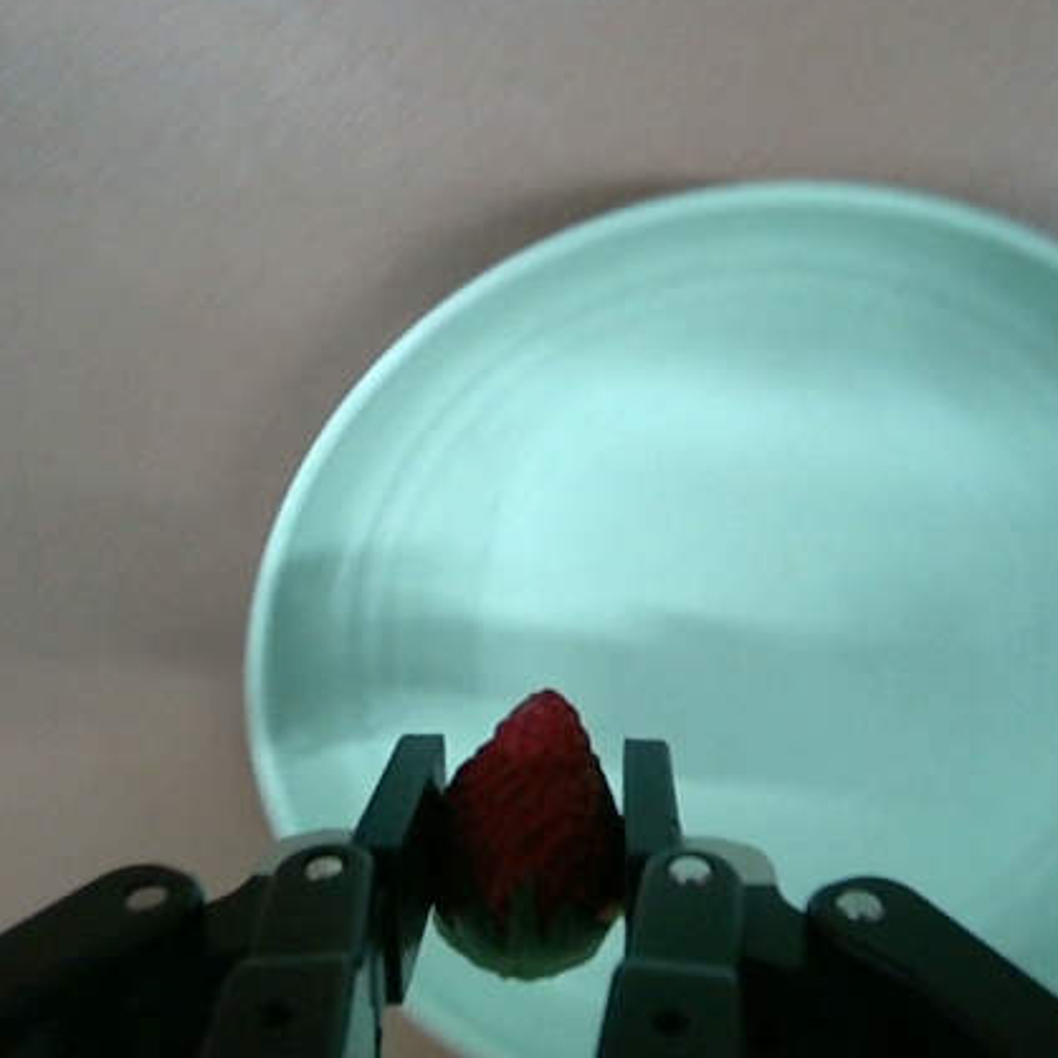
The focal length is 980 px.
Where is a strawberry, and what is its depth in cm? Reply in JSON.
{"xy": [530, 892], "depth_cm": 13.1}
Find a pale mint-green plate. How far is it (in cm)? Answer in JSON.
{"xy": [856, 499], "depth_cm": 19.5}
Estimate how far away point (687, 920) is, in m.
0.108
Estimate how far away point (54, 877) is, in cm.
23.2
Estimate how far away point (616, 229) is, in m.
0.165
